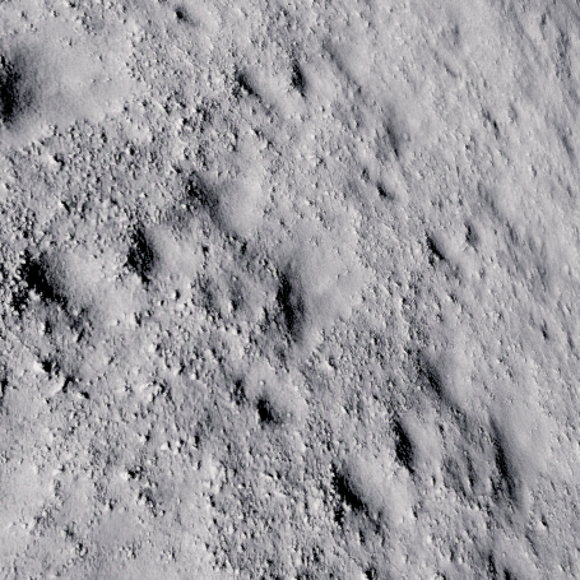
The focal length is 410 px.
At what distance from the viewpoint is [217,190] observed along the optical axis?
541 cm

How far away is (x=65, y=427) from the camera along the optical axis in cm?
382

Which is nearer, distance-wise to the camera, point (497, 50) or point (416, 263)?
point (416, 263)

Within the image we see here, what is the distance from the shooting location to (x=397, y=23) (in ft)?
27.5

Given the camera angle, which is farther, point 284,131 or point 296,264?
point 284,131

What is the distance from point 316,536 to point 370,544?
72cm

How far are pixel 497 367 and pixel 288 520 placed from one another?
4311 millimetres

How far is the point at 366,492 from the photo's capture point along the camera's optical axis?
16.5 feet

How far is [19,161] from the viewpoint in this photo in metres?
4.38

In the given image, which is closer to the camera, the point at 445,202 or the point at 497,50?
the point at 445,202

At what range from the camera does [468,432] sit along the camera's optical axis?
611 centimetres

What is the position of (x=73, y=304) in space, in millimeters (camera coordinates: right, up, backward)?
(-2235, -135, -4180)

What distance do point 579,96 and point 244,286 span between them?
1198 centimetres

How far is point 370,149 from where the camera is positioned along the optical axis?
6988 mm

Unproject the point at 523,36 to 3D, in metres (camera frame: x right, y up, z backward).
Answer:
(6.27, 6.85, -10.79)

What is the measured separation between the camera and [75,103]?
16.0ft

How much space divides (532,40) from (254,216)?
1067cm

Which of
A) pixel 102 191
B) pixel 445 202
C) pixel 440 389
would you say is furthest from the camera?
pixel 445 202

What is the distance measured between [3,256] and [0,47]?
268 centimetres

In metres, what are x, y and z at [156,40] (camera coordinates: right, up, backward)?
(-1.91, 3.57, -5.65)

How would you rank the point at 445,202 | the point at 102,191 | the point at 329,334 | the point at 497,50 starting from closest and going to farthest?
the point at 102,191, the point at 329,334, the point at 445,202, the point at 497,50

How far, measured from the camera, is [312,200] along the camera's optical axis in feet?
19.9

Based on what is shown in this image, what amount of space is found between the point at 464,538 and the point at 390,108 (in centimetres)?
698
